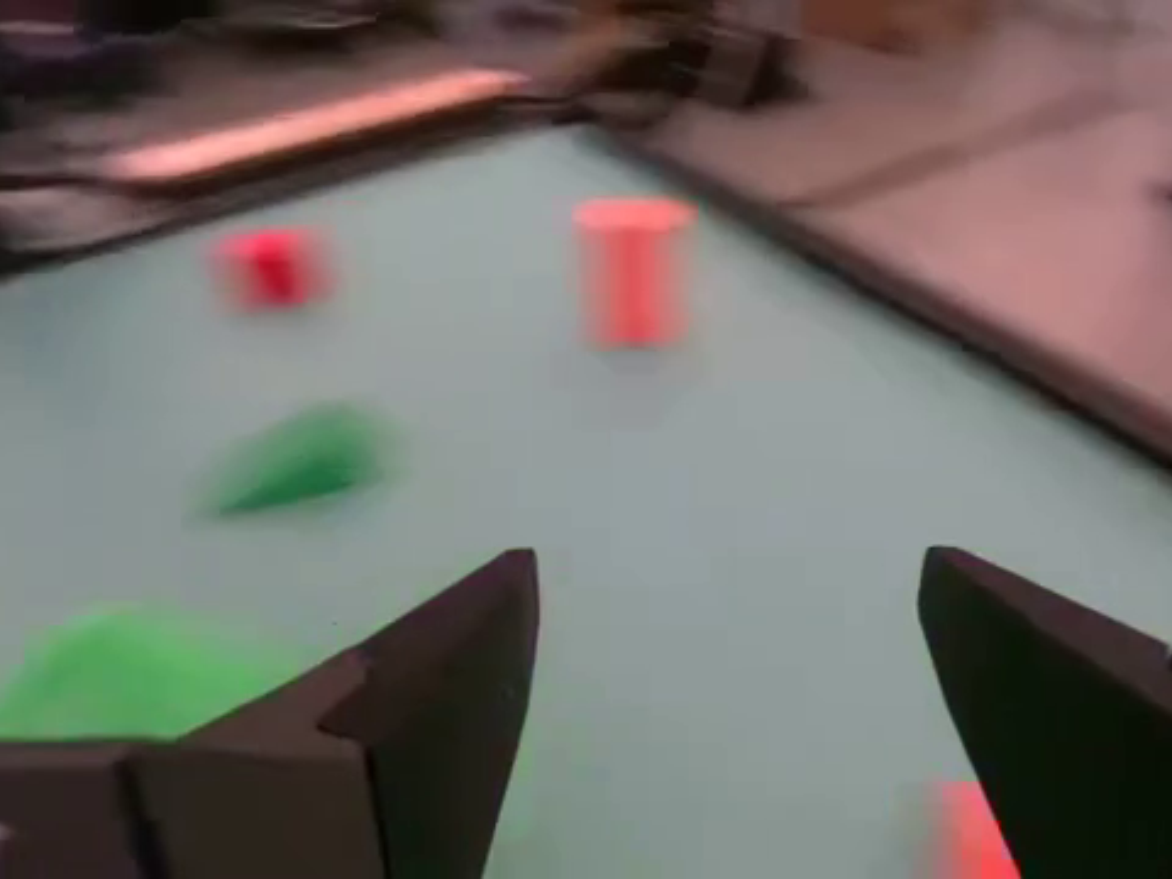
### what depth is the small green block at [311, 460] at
11.3 inches.

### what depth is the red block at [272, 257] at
14.8 inches.

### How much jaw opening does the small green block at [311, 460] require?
1.2 inches.

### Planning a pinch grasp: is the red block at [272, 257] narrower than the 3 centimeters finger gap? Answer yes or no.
No.

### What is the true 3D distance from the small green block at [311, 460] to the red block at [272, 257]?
5.6 inches.

